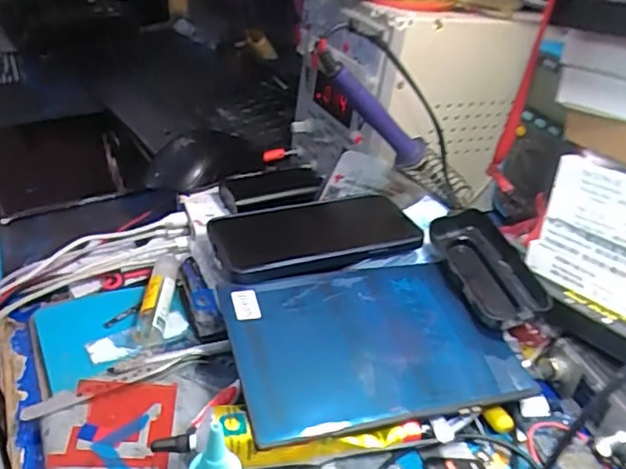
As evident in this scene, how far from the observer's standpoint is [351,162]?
0.525 m

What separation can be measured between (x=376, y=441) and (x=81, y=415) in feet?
0.599

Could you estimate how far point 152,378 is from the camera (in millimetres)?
394

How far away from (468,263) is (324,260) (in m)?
0.124

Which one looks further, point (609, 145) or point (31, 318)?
point (31, 318)

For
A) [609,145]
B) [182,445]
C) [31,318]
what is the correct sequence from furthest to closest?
[31,318]
[609,145]
[182,445]

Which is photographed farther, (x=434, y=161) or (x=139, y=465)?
(x=434, y=161)

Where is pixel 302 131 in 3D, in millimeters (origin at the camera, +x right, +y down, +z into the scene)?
(-11, -108, 613)

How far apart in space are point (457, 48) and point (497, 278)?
20.8 centimetres

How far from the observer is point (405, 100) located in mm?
514

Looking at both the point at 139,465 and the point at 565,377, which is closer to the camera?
the point at 139,465

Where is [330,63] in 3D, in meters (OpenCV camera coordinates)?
(0.014, -0.138, 0.473)

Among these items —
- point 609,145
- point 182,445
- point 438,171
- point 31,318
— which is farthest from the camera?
point 438,171

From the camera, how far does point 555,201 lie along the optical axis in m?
0.429

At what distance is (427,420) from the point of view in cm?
35.5

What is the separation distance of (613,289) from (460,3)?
297mm

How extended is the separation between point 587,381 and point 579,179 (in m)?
0.140

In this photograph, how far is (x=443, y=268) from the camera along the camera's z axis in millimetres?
463

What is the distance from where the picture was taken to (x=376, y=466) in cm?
35.5

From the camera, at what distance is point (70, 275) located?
47.8 centimetres

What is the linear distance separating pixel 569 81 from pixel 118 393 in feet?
1.230

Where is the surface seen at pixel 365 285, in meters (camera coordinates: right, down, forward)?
(0.041, 0.040, 0.458)

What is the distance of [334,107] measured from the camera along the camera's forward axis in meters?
0.591
